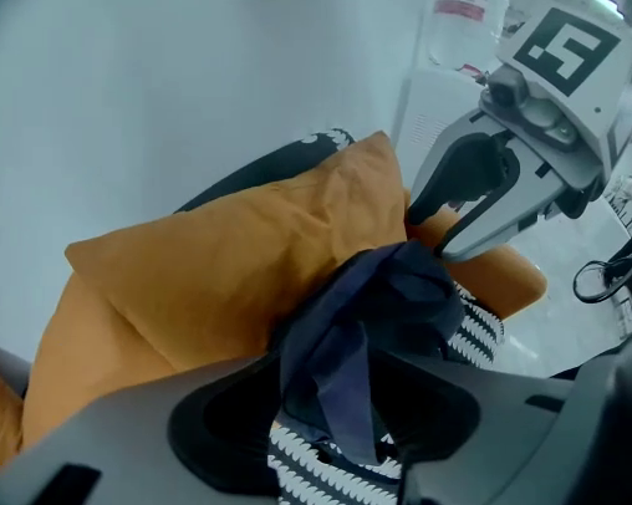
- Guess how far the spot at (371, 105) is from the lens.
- 0.489 m
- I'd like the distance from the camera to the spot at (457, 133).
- 0.116 m
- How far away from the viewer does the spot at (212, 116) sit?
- 0.220 m
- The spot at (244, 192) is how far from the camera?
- 0.197 m
